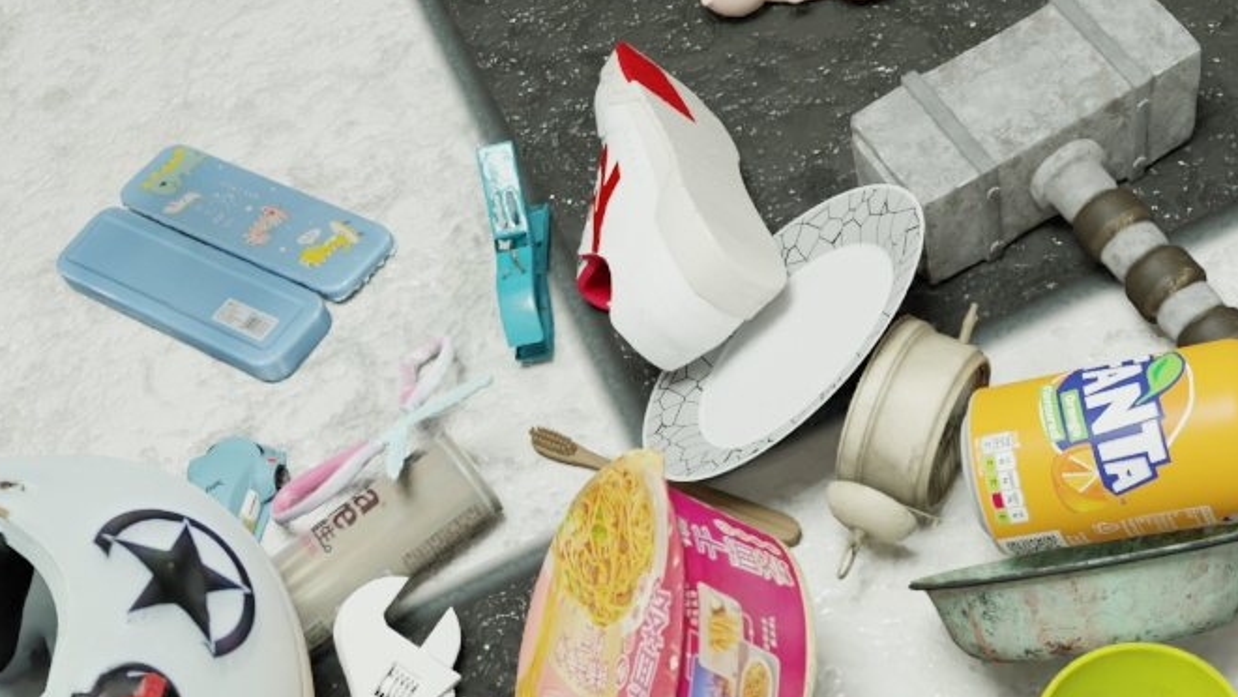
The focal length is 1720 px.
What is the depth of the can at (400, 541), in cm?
89.6
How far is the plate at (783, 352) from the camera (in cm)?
87.5
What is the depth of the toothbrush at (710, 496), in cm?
89.6
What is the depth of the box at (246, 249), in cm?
106.9
